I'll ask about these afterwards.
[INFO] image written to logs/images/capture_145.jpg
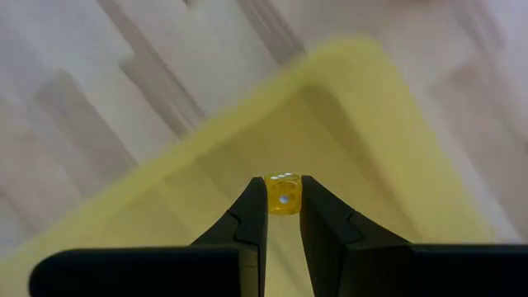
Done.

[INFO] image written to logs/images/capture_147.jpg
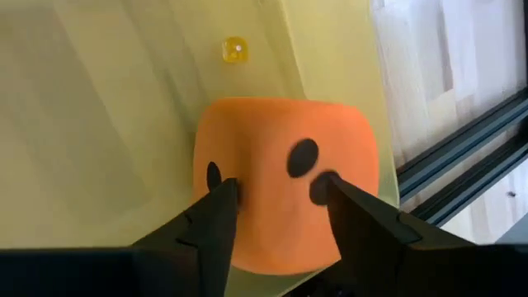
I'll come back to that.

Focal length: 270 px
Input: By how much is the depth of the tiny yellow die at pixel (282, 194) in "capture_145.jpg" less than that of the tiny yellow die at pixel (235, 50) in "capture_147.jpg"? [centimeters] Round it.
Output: 8
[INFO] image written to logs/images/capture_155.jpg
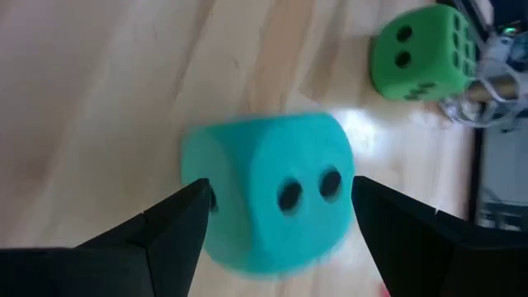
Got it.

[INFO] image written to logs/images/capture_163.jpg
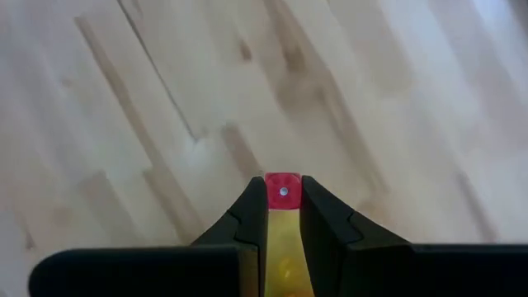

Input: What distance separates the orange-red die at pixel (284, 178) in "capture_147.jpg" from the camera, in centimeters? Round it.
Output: 11
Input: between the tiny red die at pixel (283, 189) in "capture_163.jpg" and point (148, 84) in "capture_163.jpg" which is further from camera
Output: point (148, 84) in "capture_163.jpg"
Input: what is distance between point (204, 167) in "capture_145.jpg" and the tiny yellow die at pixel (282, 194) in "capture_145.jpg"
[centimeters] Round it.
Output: 9
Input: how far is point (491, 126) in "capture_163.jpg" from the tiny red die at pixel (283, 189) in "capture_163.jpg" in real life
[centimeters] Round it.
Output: 28
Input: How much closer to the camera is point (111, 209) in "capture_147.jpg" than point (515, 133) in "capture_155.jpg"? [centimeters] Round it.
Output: 297
